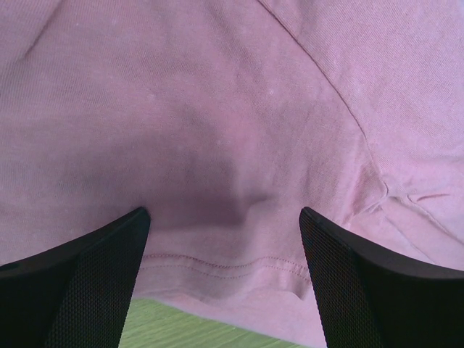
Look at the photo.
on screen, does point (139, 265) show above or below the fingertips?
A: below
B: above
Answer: A
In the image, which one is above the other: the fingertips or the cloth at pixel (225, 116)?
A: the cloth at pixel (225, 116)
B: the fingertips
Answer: A
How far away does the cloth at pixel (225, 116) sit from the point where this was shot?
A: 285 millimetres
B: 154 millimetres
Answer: B
